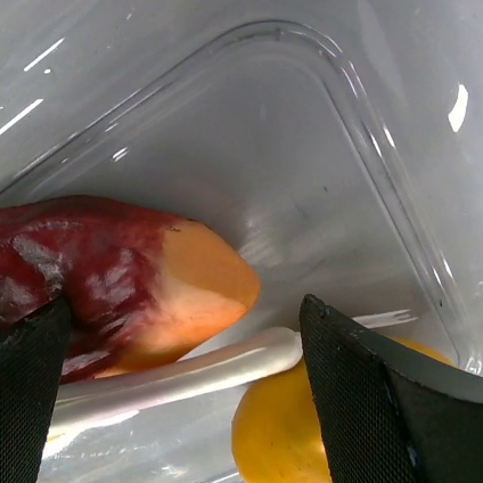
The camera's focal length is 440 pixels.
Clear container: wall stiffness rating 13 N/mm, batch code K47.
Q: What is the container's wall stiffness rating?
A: The container's wall stiffness rating is 13 N/mm.
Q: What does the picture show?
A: Black gripper fingers reach into a clear plastic container holding a dark red and orange object, a glossy pale stalk-like object and a rounded yellow object.
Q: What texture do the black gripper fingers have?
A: They have a fine, mesh-like texture of tiny dots.
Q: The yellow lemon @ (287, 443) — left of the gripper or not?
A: No.
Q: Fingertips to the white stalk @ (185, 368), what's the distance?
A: 2 cm.
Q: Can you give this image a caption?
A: A gripper among colourful produce-like items in a clear bin.
